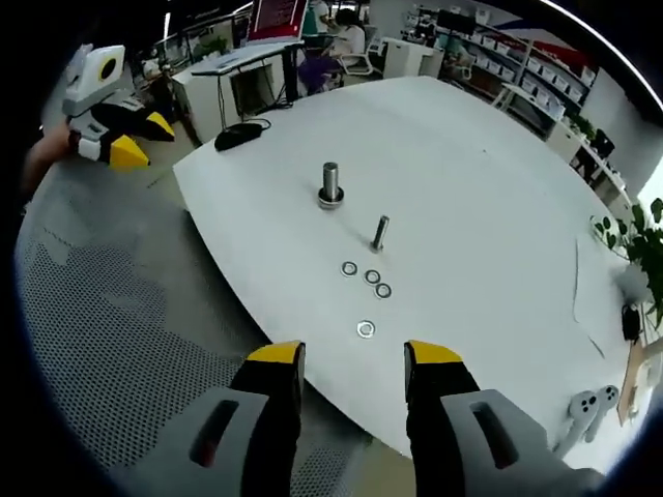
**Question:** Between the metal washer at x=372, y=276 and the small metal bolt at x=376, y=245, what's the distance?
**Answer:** Approximately 3.9 cm.

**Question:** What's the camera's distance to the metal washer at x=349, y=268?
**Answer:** Approximately 25.6 cm.

